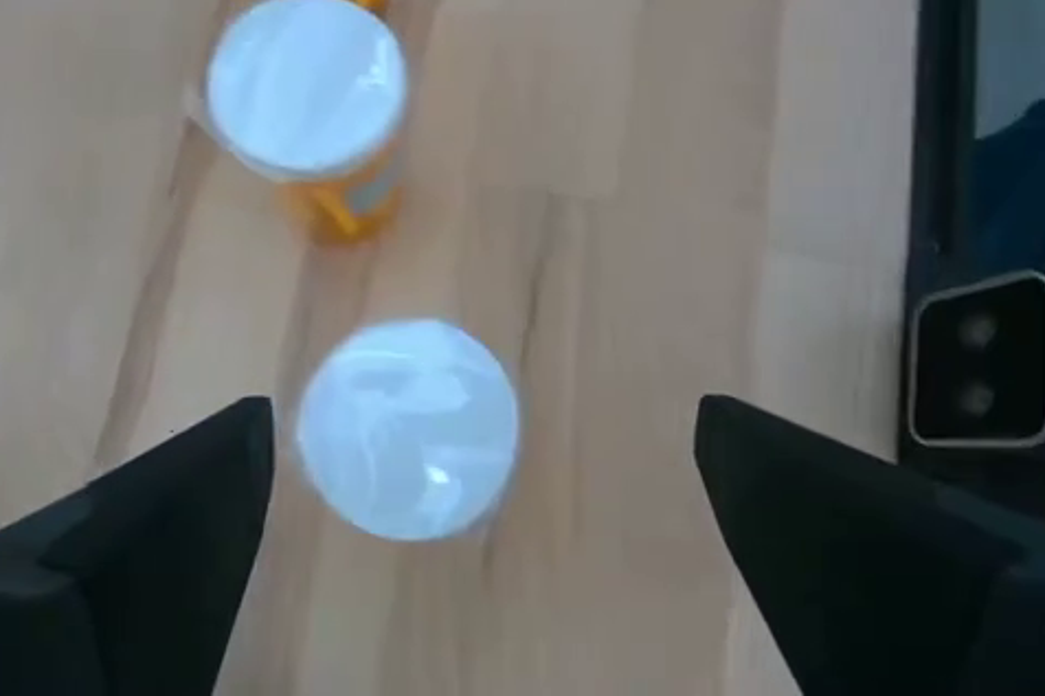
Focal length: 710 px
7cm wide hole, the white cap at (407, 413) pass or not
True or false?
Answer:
true
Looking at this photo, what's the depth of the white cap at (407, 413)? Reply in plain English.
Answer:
The distance between the lens and the white cap at (407, 413) is 14.4cm.
